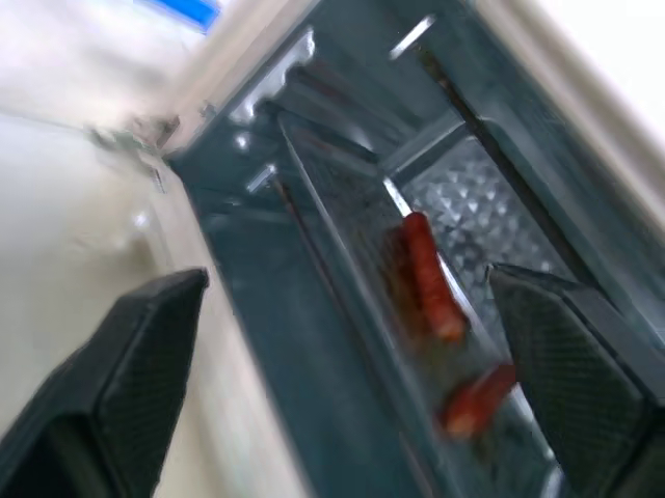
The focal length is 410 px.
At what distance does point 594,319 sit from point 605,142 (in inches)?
3.49

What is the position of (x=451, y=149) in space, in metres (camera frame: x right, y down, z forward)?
(0.138, -0.110, 0.455)

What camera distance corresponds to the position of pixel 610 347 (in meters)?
0.06

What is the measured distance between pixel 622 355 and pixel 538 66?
0.390 feet

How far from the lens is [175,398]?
7.9 centimetres

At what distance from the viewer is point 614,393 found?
2.38 inches

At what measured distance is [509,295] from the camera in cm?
9.1

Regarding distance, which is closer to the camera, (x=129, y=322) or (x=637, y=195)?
(x=129, y=322)

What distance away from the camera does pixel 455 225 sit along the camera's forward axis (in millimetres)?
456

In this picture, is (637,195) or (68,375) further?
(637,195)

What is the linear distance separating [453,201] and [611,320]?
1.349 feet

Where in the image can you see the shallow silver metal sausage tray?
[416,300]

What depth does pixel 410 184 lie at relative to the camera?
479 millimetres

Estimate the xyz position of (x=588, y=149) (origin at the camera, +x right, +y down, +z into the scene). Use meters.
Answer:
(0.088, -0.033, 0.136)

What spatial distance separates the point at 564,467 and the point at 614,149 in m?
0.10

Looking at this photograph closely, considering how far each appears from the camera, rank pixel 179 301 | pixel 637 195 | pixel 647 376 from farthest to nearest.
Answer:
1. pixel 637 195
2. pixel 179 301
3. pixel 647 376

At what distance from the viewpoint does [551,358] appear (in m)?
0.08

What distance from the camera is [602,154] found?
0.13 metres
